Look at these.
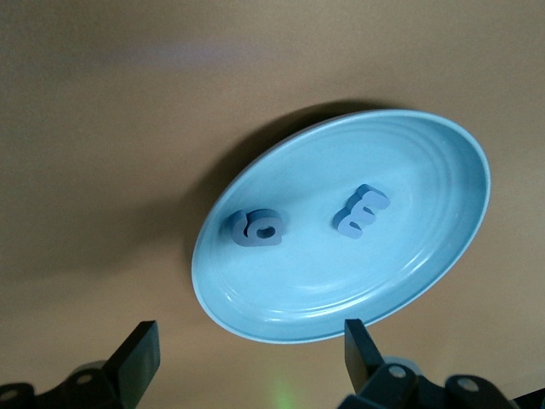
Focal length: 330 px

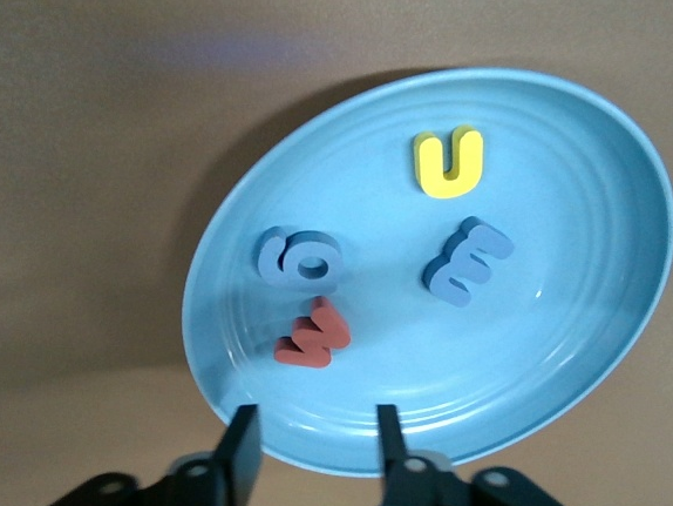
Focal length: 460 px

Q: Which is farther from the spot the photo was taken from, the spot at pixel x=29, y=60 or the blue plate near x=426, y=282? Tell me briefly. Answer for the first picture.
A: The blue plate near x=426, y=282 is further.
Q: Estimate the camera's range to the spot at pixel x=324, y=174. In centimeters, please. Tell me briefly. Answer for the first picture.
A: Roughly 19 cm from the viewpoint.
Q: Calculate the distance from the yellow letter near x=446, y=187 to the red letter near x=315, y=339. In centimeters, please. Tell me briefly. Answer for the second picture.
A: It's about 8 cm.
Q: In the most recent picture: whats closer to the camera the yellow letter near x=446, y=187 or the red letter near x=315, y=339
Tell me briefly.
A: The closer one is the yellow letter.
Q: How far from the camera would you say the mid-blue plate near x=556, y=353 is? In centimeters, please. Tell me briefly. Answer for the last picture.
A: The depth is 22 cm.
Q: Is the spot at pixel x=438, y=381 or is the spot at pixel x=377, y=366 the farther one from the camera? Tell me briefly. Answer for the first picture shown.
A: The spot at pixel x=438, y=381 sits farther back.
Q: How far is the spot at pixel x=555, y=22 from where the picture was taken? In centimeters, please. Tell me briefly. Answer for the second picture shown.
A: Its depth is about 15 cm.
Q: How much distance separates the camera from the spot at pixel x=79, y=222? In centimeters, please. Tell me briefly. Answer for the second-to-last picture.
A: I'd estimate 18 cm.
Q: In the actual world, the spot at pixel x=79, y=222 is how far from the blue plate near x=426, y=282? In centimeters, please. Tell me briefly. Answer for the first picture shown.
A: Around 24 cm.
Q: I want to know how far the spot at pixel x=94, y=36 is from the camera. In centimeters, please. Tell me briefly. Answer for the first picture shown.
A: About 13 cm from the camera.
